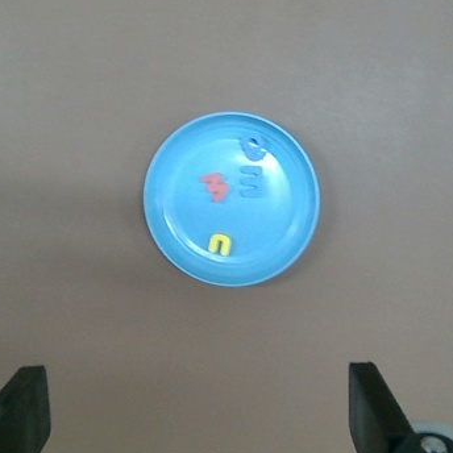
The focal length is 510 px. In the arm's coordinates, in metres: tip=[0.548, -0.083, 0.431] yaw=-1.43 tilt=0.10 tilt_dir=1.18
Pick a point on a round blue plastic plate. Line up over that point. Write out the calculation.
Round blue plastic plate: pixel (232, 202)
Spot straight below the gripper: (253, 212)
Offset right in the image ~ -0.025 m
Offset up in the image ~ 0.013 m
Image right, in the arm's axes = (cos(yaw), sin(yaw)) = (cos(-1.43), sin(-1.43)) = (0.140, -0.990)
Image up, in the arm's axes = (-sin(yaw), cos(yaw)) = (0.990, 0.140)
Move = offset right * image right + offset up * image up = -0.025 * (0.140, -0.990) + 0.013 * (0.990, 0.140) = (0.009, 0.027) m
Target = tip + move = (0.548, -0.083) + (0.009, 0.027) = (0.557, -0.056) m
Distance to move = sqrt(0.009**2 + 0.027**2) = 0.028 m
Lined up to begin with (within 0.02 m)? 0.028 >= 0.02, so no
